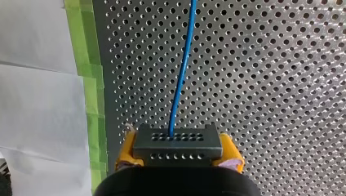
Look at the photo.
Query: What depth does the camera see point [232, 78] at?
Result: about 0.426 meters
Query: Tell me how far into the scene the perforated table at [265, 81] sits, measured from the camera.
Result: about 0.419 meters
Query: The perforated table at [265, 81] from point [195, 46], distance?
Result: about 0.134 meters
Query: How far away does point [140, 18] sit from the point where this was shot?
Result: about 0.406 meters
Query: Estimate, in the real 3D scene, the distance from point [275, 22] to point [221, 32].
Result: about 0.081 meters
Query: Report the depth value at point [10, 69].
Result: about 0.497 meters
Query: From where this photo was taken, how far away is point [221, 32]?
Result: about 0.394 meters
